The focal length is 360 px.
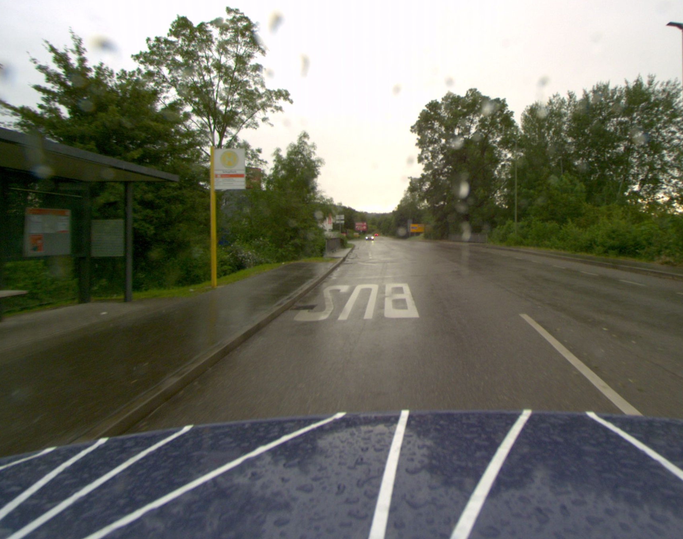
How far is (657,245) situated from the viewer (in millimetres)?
11905

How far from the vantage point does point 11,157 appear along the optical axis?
15.2 feet

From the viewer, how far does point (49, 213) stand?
7234 mm

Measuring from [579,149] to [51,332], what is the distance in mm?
39290

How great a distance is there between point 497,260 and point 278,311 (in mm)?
12761

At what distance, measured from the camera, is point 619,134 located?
1093 inches

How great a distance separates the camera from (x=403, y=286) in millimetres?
10575

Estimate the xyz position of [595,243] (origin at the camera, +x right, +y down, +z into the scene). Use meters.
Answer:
(13.31, -1.26, 16.75)

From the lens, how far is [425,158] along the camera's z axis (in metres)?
44.8

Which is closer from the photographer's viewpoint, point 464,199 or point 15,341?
point 15,341

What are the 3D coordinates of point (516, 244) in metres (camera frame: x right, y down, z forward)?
(13.16, -1.76, 25.07)

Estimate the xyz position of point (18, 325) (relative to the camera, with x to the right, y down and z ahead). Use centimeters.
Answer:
(-502, 82, 699)

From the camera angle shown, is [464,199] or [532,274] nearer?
[532,274]

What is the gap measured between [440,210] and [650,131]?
85.9 ft

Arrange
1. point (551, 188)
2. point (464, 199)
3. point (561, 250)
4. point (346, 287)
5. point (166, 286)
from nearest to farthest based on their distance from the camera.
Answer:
1. point (346, 287)
2. point (166, 286)
3. point (561, 250)
4. point (551, 188)
5. point (464, 199)

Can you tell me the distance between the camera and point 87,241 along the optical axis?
7873 mm

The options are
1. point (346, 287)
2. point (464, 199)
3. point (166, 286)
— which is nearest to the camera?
point (346, 287)

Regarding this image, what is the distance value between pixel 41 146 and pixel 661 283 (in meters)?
17.8

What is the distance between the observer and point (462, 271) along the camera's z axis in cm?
1347

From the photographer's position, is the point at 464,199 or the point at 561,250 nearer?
the point at 561,250

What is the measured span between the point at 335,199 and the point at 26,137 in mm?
15132

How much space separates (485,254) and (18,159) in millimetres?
20445

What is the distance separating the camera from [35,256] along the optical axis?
7.05 meters
